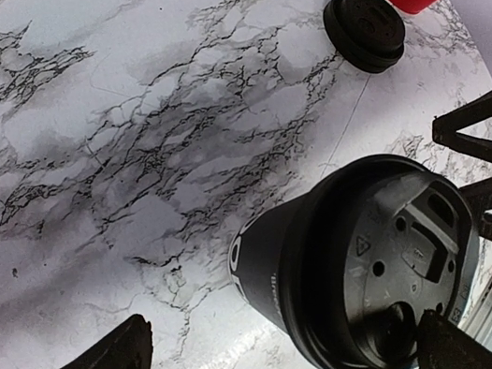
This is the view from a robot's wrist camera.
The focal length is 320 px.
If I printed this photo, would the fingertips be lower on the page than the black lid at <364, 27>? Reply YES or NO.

YES.

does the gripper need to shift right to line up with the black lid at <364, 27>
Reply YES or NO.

YES.

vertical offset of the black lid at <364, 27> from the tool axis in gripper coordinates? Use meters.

Up by 0.096 meters.

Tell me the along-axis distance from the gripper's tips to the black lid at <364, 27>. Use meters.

Roughly 0.229 meters.

